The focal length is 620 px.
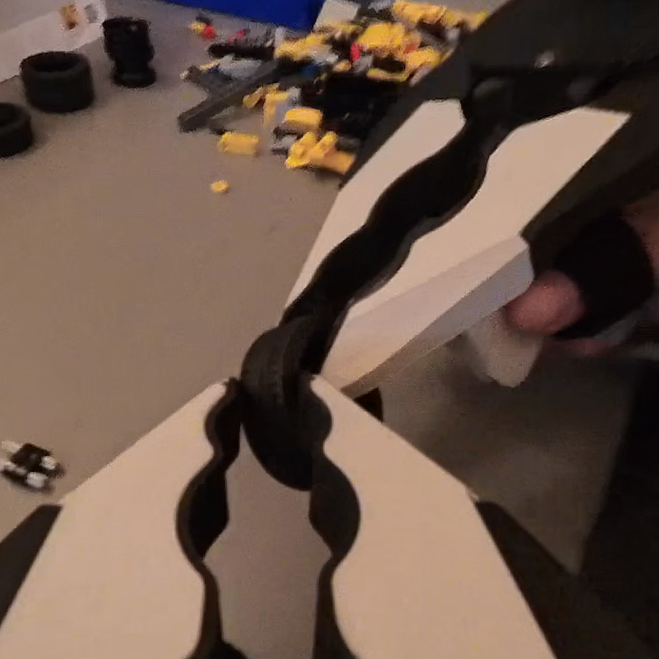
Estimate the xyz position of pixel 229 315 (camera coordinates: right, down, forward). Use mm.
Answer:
(-48, -3, 287)

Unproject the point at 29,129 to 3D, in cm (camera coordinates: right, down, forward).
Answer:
(-18.1, -11.3, 38.3)

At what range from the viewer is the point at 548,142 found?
0.562ft

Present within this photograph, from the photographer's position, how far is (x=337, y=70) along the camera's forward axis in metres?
0.424

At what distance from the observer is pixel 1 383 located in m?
0.240

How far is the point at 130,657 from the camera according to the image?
6.4 cm

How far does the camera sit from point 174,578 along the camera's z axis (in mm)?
75

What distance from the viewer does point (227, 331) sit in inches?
10.91

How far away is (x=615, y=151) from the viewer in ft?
0.518

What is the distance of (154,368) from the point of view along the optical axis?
0.255m

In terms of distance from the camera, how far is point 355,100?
0.415m
